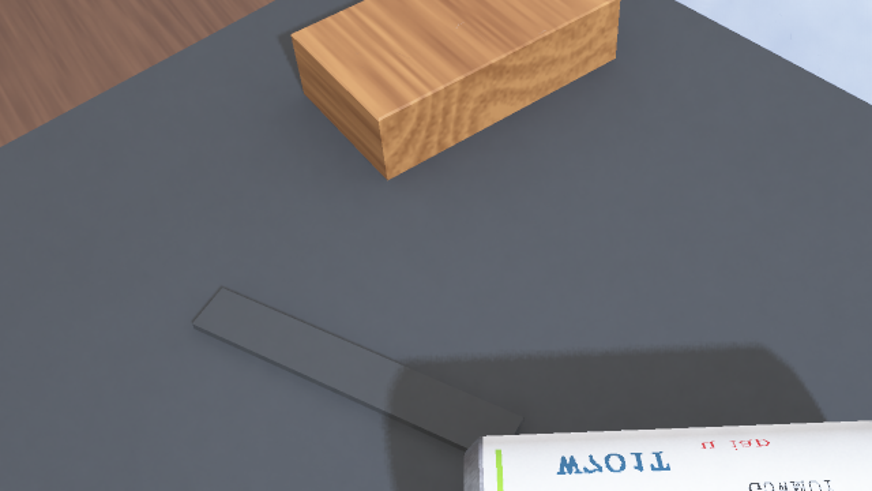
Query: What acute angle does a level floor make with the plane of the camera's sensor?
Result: 41°
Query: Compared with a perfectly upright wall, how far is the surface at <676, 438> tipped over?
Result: 50°
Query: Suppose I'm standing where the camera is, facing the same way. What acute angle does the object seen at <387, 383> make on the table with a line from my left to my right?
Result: 29°
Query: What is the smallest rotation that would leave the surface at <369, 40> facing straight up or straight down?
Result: 0°
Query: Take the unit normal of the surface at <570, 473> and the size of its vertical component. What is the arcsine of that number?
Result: 74°
